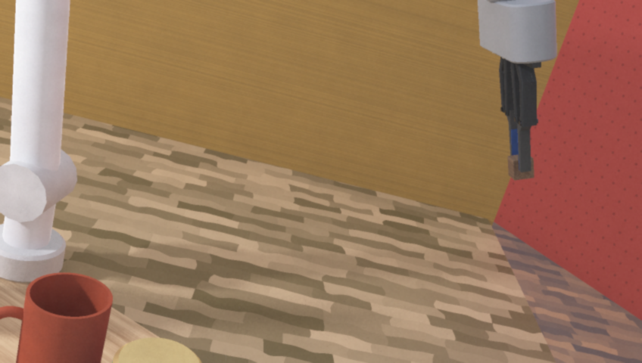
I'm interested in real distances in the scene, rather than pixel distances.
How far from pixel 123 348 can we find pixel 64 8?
0.364 metres

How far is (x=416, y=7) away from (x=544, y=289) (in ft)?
6.720

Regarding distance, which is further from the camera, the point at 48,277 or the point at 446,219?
the point at 446,219

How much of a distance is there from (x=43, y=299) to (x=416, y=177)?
2.757 ft

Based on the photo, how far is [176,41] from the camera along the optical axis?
1.325 m

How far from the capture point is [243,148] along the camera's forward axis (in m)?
1.396

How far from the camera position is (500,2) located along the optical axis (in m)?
0.697

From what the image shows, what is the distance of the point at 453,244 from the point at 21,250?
0.703 metres

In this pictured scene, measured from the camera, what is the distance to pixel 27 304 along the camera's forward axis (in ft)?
2.144

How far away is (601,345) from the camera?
9.072 ft

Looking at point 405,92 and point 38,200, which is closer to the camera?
point 38,200

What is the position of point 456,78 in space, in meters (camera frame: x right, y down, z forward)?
(0.235, -0.180, 1.346)

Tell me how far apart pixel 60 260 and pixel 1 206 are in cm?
9.5

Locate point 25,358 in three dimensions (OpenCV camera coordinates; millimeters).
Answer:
(-254, 152, 666)

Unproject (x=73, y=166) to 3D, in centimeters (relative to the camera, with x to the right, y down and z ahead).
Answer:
(-28.4, -1.7, 88.8)

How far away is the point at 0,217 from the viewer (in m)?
0.987

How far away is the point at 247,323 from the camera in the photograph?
91.5 centimetres

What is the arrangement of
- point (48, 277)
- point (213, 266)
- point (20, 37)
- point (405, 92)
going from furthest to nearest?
point (405, 92), point (213, 266), point (20, 37), point (48, 277)

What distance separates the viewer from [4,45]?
132.8cm

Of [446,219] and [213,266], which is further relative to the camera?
[446,219]

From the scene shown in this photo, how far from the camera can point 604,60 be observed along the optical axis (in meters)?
3.150

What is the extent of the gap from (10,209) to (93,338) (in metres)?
0.246

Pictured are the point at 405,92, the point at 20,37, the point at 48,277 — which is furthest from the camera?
the point at 405,92
